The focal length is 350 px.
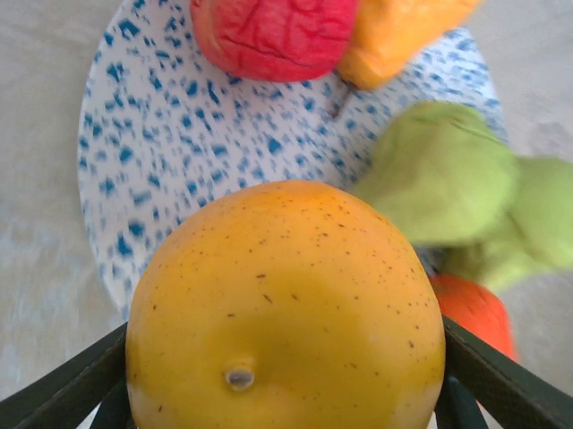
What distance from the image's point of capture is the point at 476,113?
15.5 cm

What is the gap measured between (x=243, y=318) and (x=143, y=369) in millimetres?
22

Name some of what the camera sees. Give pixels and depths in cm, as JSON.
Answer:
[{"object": "plate", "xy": [153, 134], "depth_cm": 14.1}, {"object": "yellow-orange fruit", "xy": [285, 308], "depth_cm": 6.3}]

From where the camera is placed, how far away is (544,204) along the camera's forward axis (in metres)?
0.163

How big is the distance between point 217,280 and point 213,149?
0.098 metres

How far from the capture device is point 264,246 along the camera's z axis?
0.221 feet

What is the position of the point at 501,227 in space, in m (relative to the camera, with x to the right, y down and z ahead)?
(0.111, 0.008, 0.175)

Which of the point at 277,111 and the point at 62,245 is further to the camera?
the point at 277,111

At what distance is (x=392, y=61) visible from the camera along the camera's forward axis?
15.8 cm

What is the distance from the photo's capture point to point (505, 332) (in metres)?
0.153

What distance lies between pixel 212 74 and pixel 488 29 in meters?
0.216

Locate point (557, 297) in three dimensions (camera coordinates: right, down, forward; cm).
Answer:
(22.8, 7.1, 28.6)

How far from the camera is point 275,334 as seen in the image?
0.205 ft

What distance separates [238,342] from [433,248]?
0.592 feet

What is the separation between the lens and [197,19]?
0.130 metres

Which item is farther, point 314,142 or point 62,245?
point 314,142

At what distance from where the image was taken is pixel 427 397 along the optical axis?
0.220ft

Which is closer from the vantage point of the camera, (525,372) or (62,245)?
(525,372)
